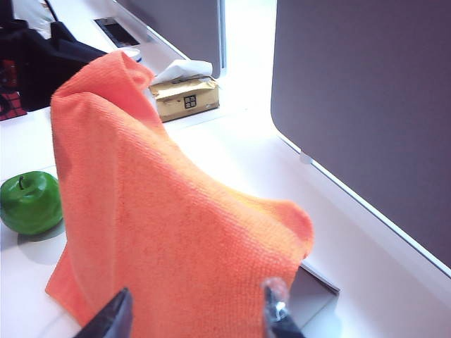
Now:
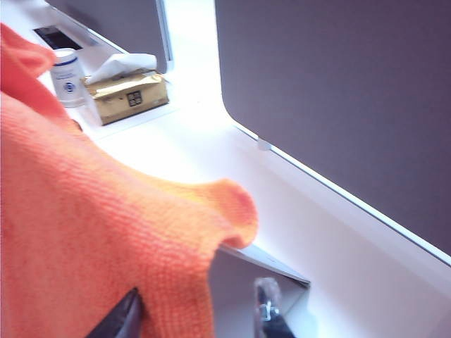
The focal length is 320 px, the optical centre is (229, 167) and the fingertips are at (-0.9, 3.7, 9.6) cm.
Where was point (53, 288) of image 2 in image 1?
[160, 265]
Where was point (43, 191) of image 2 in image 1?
[169, 197]
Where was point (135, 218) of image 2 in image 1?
[248, 230]
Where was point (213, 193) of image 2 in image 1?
[278, 209]
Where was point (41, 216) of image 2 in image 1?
[162, 213]
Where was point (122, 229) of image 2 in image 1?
[238, 235]
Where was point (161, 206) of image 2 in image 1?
[263, 224]
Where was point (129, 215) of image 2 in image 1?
[243, 227]
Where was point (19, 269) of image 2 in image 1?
[128, 246]
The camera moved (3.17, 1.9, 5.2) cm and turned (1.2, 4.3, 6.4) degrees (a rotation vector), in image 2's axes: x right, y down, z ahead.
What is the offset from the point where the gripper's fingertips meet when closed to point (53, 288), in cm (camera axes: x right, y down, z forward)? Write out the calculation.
In image 1: (160, 265)
Lens distortion: small
Corrected for the turn = (160, 265) rotated by (-1.2, -4.3, -6.4) degrees = (146, 283)
Disparity in x = 146 - 53 = 93 px
Pixels from centre = 146 - 229 = -83 px
Depth = (focal length * move right - pixels from centre * move ahead) / disparity = (320 * 3.17 - (-83) * 5.2) / 93 = (1014.4 - (-431.6)) / 93 = 1446 / 93 = 15.5 cm
Right of the camera = (x - centre x) * depth / focal length = (53 - 229) * 15.5 / 320 = -8.5 cm
Down from the camera = (y - centre y) * depth / focal length = (288 - 167) * 15.5 / 320 = 5.9 cm
Offset = (right, down, depth) - fingertips = (-8.5, 5.9, 15.5) - (-0.9, 3.7, 9.6) = (-7.6, 2.2, 5.9) cm
Would closing now pinch that exact spot? no
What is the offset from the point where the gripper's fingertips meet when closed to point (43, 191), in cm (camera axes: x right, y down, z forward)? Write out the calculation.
In image 1: (169, 197)
Lens distortion: small
Corrected for the turn = (169, 197) rotated by (-1.2, -4.3, -6.4) degrees = (148, 212)
Disparity in x = 148 - 43 = 105 px
Pixels from centre = 148 - 229 = -81 px
Depth = (focal length * move right - pixels from centre * move ahead) / disparity = (320 * 3.17 - (-81) * 5.2) / 105 = (1014.4 - (-421.2)) / 105 = 1435.6 / 105 = 13.7 cm
Right of the camera = (x - centre x) * depth / focal length = (43 - 229) * 13.7 / 320 = -8.0 cm
Down from the camera = (y - centre y) * depth / focal length = (191 - 167) * 13.7 / 320 = 1.0 cm
Offset = (right, down, depth) - fingertips = (-8.0, 1.0, 13.7) - (-0.9, 3.7, 9.6) = (-7.1, -2.7, 4.1) cm
Would closing now pinch that exact spot? no
